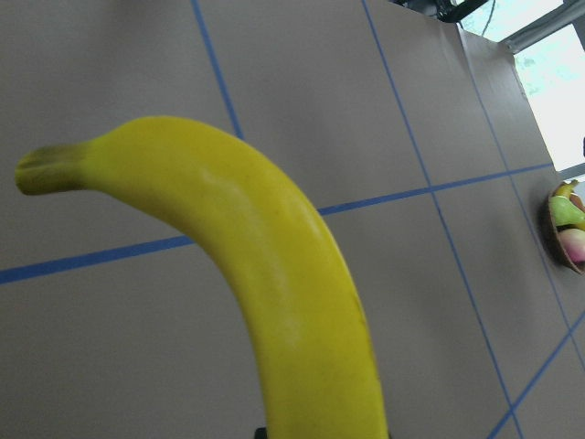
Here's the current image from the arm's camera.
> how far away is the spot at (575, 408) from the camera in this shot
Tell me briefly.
About 91.8 cm from the camera.
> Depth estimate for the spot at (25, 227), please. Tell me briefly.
The camera is 33.4 cm from the spot at (25, 227).
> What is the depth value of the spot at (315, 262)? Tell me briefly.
Close to 9.6 cm.
